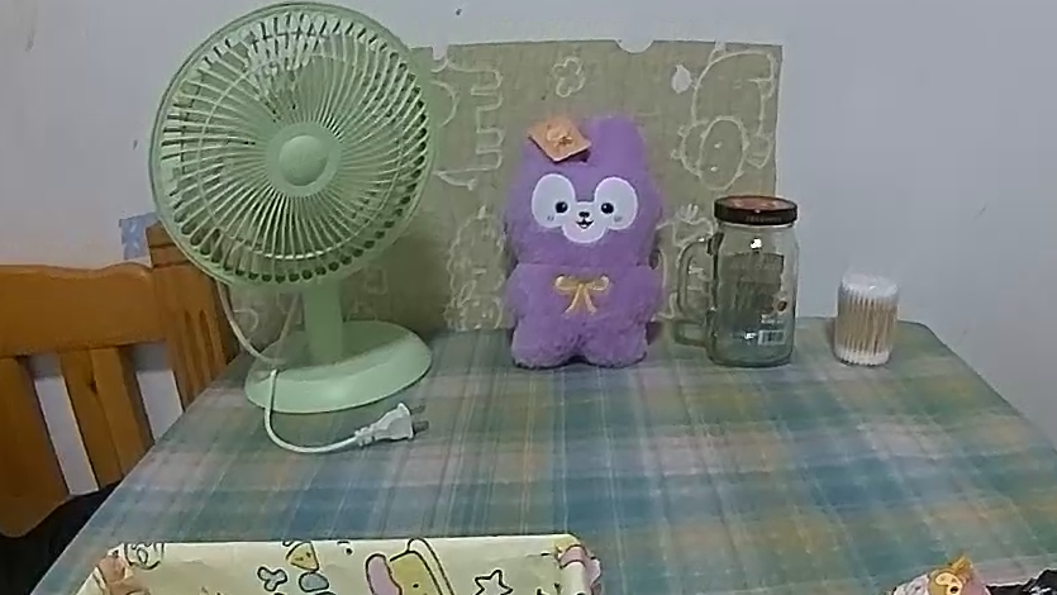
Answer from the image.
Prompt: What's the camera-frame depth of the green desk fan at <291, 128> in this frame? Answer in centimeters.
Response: 47.6 centimeters.

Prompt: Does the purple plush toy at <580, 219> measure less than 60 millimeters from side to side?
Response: No.

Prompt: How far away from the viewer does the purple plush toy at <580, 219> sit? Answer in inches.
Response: 25.5 inches.

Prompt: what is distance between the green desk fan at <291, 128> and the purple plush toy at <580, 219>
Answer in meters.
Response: 0.259 meters.

